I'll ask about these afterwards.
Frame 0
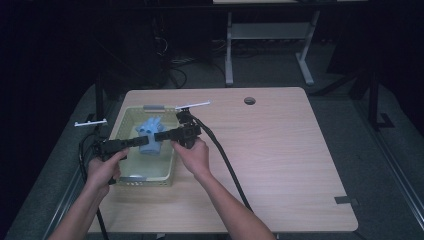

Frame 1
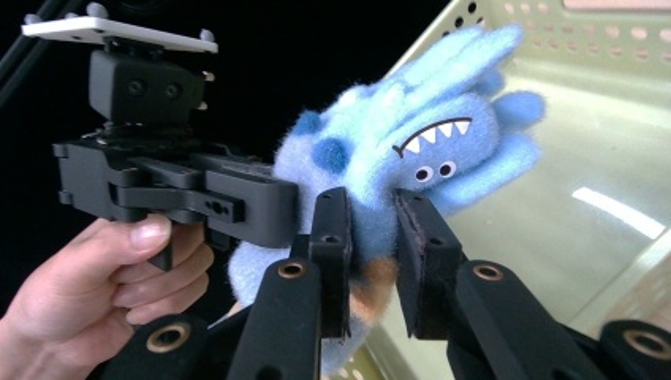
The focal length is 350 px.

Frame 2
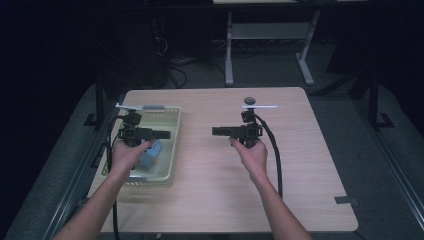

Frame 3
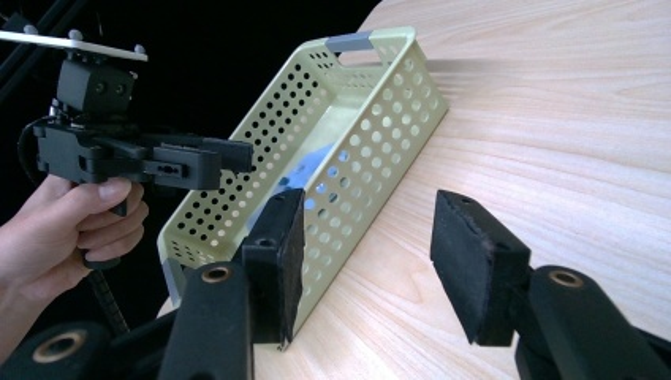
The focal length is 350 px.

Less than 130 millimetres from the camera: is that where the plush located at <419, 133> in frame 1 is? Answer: Yes
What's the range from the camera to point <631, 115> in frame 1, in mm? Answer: 217 millimetres
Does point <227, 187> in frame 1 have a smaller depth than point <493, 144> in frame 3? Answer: Yes
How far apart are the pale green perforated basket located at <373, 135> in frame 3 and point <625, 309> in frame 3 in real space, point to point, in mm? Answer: 186 millimetres
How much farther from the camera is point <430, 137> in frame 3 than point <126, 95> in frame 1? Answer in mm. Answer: 155 millimetres
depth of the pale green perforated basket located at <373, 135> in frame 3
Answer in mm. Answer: 275 millimetres
